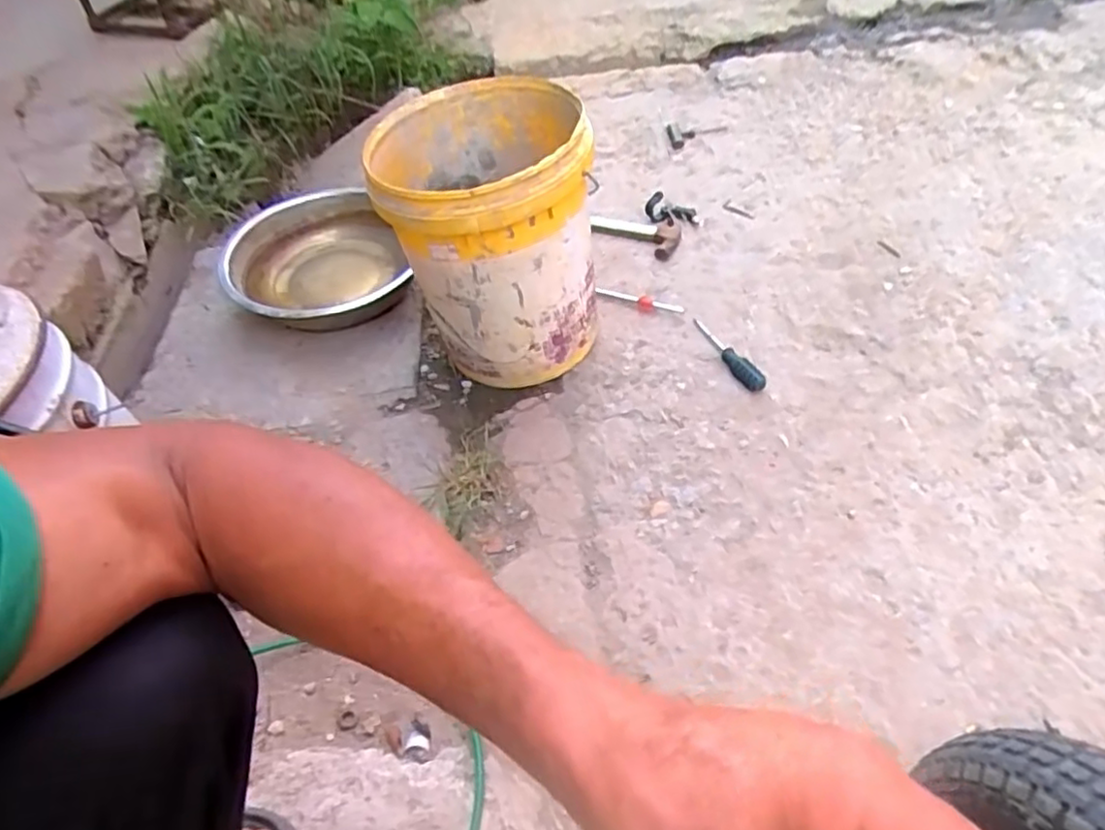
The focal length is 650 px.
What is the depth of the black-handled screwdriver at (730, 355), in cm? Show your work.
Opposite edges: (693, 320), (763, 390)
True span across the line of sight ≈ 16.1 cm
Apparent span = √((763 − 693)² + (390 − 320)²) = 99 px
Depth = focal length × true span / apparent span = 650 × 16.1 / 99 = 105.7 cm
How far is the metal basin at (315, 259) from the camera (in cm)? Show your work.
Opposite edges: (217, 265), (410, 267)
True span across the line of sight ≈ 36.6 cm
Apparent span = √((410 − 217)² + (267 − 265)²) = 193 px
Depth = focal length × true span / apparent span = 650 × 36.6 / 193 = 123.3 cm
